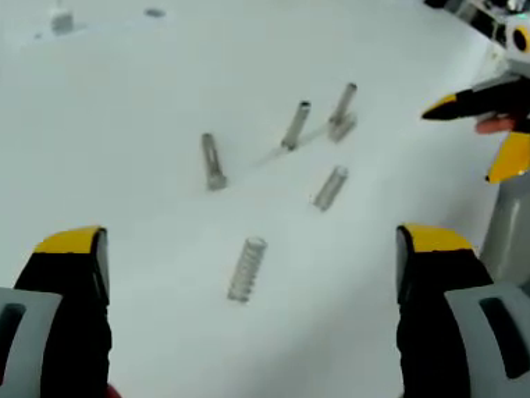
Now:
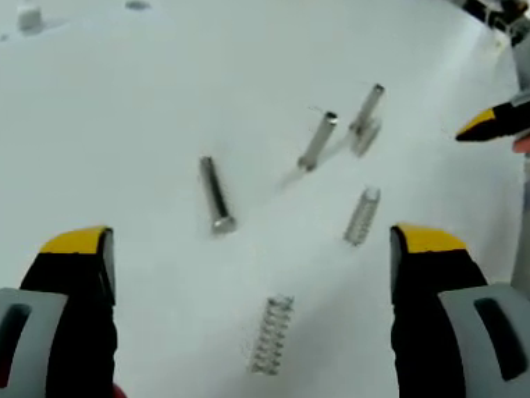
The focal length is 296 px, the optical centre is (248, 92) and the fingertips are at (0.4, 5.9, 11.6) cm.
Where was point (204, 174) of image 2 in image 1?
[204, 145]
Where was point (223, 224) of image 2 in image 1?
[216, 181]
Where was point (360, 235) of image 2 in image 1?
[328, 202]
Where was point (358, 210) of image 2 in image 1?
[328, 183]
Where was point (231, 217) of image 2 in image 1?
[224, 177]
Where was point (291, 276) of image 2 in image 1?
[267, 227]
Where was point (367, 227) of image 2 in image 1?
[334, 196]
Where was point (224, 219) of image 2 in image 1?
[218, 177]
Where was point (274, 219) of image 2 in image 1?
[258, 183]
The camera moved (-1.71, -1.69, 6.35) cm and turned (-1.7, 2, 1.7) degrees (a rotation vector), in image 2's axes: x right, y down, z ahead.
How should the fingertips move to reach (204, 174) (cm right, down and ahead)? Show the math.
Same point in image 1: (204, 145)
Lens distortion: small
Without the rotation = (204, 145) rotated by (1.7, -2, -1.7) degrees = (195, 138)
Disparity in y = 138 - 174 = -36 px
Pixels from centre = 138 - 92 = 46 px
Depth = (focal length · move down - pixels from centre · move ahead) / disparity = (296 · (-1.69) - 46 · 6.35) / (-36) = (-500.24 - 292.1) / (-36) = -792.34 / (-36) = 22.0 cm
Right of the camera ≈ -3.4 cm
Down from the camera ≈ 6.3 cm
Offset = (right, down, depth) - fingertips = (-3.4, 6.3, 22.0) - (0.4, 5.9, 11.6) = (-3.8, 0.4, 10.4) cm
Between the fingers? no
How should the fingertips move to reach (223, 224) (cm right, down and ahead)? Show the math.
Same point in image 1: (216, 181)
Lens distortion: too large to triangulate
Depth by eye ≈ 18.0 cm
Right of the camera ≈ -1.7 cm
Down from the camera ≈ 8.7 cm
Offset = (right, down, depth) - fingertips = (-1.7, 8.7, 18.0) - (0.4, 5.9, 11.6) = (-2.1, 2.8, 6.4) cm
Between the fingers? no
